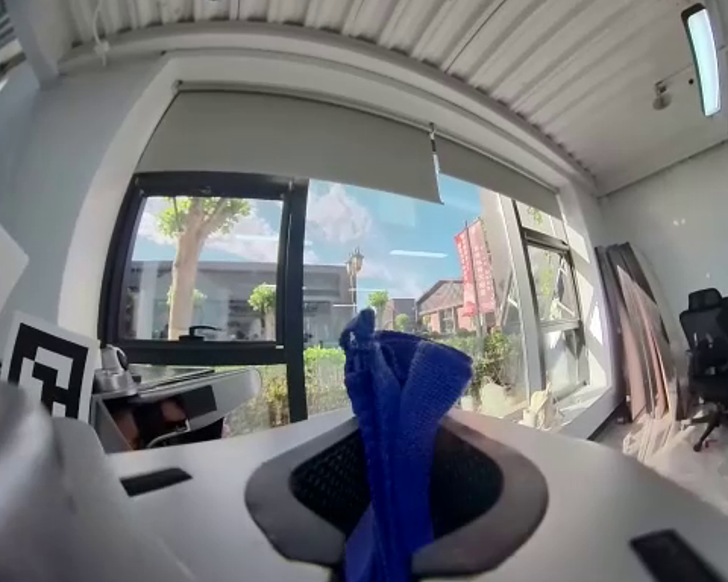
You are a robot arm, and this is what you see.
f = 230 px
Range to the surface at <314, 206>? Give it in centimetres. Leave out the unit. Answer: 123.9
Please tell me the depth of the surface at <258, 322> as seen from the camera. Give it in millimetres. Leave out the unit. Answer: 1022
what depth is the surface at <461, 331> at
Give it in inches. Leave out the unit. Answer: 56.5
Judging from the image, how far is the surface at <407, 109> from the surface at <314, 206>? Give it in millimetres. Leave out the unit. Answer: 965
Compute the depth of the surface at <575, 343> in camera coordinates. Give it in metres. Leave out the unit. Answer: 1.763
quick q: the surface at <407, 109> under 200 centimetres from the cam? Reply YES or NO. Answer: YES
